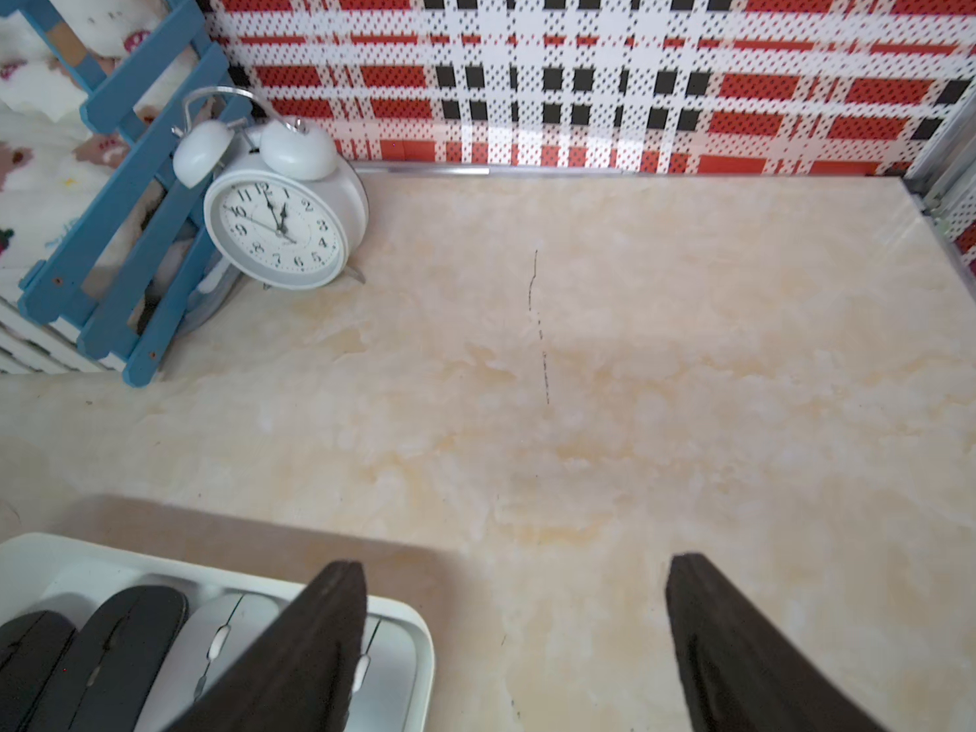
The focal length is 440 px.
Q1. my fingertips and the white alarm clock, less than 25 centimetres apart?
A1. no

Q2. Find the left/right offset of the black mouse near column 112, row 661 relative to the tips of the gripper.
A2. left: 21.1 centimetres

Q3. Range to the black mouse near column 112, row 661?
A3. 23.4 centimetres

